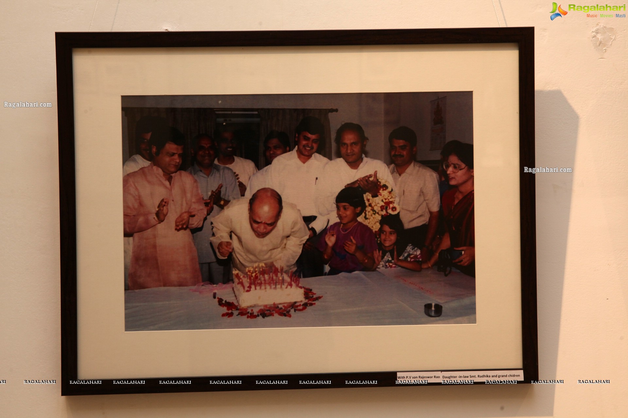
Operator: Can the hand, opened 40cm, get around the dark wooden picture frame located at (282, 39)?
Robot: nope
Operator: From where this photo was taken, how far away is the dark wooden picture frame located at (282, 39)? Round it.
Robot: 75cm
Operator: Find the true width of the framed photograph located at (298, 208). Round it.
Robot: 61cm
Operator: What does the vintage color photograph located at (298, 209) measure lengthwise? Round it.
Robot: 45cm
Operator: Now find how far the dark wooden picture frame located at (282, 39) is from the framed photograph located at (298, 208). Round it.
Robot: 22cm
